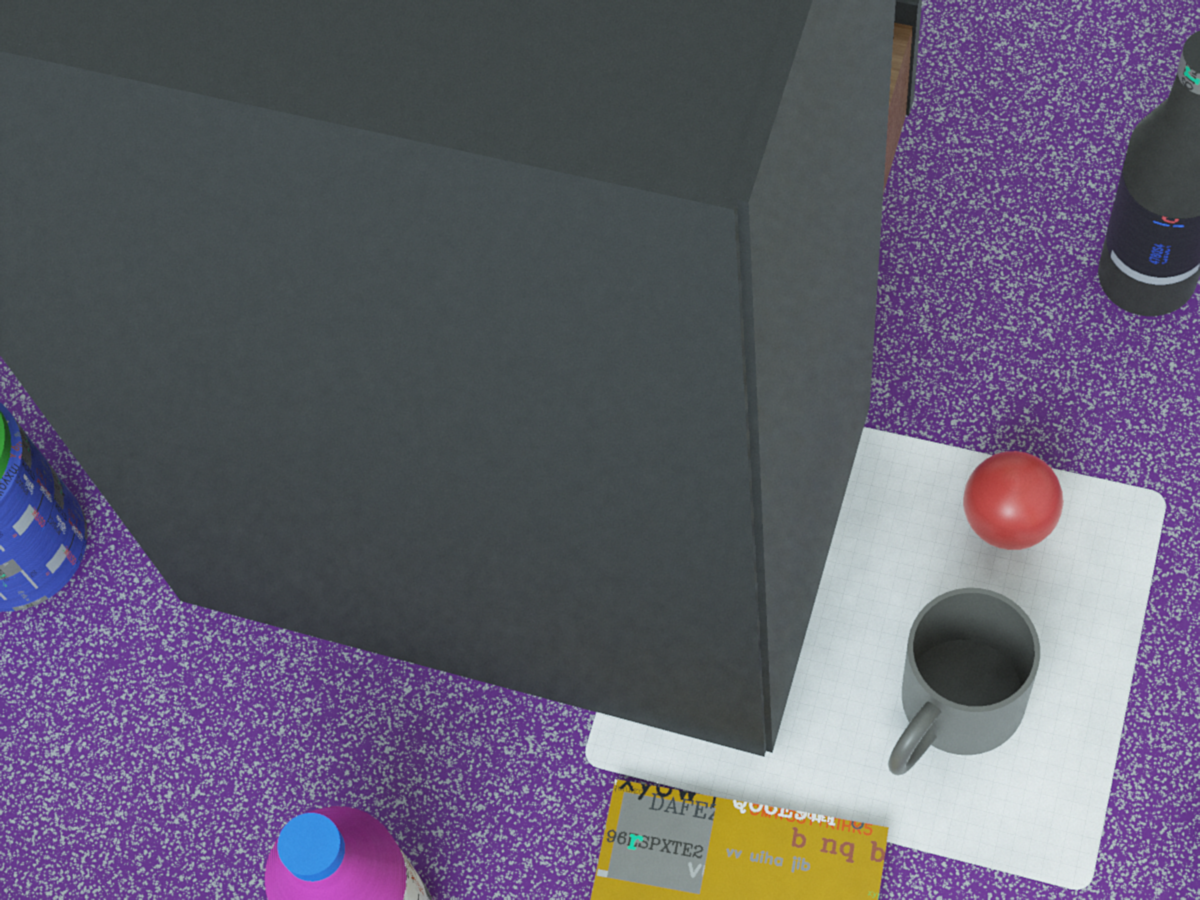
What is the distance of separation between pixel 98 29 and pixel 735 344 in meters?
0.244

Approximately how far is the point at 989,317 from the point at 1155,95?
0.194 m

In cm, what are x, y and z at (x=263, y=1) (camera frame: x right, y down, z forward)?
(-11.4, -15.1, 72.7)

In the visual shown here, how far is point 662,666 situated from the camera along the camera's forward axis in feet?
3.671

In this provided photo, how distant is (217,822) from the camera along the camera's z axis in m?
1.225

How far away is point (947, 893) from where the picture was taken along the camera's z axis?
1.173 m

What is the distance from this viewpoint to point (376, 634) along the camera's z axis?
1.223 m

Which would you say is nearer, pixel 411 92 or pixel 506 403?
pixel 411 92

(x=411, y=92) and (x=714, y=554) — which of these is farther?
(x=714, y=554)

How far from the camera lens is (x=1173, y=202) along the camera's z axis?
46.88 inches

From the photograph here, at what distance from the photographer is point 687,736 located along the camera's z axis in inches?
48.09

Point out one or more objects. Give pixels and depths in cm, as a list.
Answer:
- ball [1013, 500]: 120.7 cm

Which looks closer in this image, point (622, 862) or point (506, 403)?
point (506, 403)

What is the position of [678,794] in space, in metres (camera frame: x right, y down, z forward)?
(0.044, 0.191, 1.196)

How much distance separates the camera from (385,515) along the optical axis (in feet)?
3.398

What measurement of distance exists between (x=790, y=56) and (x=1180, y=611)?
0.634 meters

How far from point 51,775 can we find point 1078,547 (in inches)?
23.98

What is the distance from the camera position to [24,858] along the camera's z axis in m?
1.226
